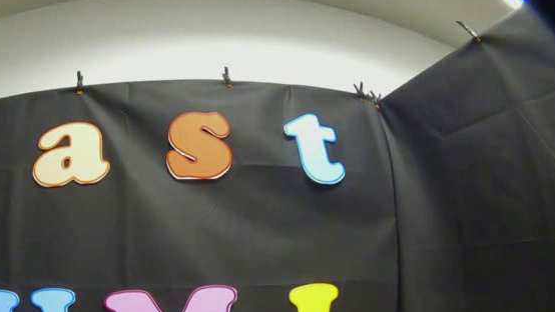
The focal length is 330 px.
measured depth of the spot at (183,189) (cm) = 92
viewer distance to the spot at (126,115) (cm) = 100
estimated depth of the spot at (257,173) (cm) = 103
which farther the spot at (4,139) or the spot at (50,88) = spot at (50,88)
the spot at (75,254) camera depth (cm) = 71
